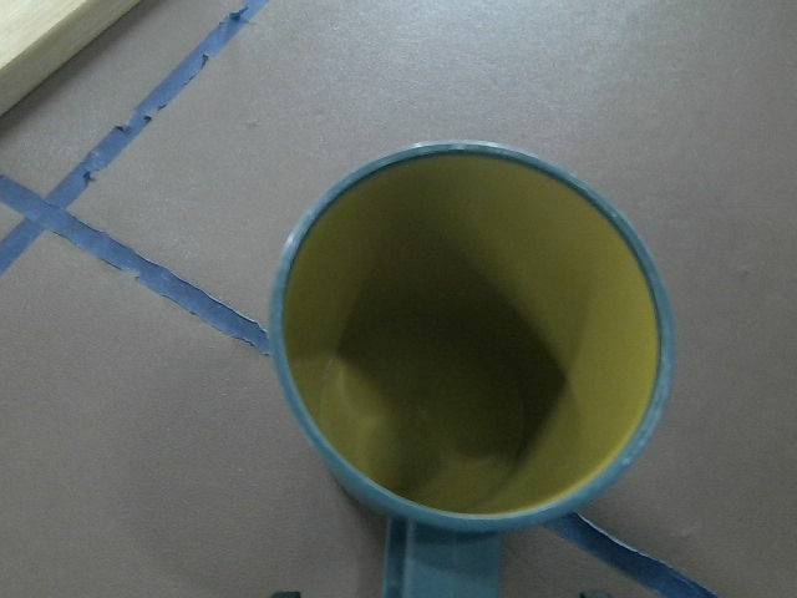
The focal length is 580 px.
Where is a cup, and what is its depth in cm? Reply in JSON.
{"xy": [471, 320], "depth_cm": 19.9}
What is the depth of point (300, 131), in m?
0.249
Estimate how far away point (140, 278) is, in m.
0.216
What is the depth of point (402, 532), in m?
0.121
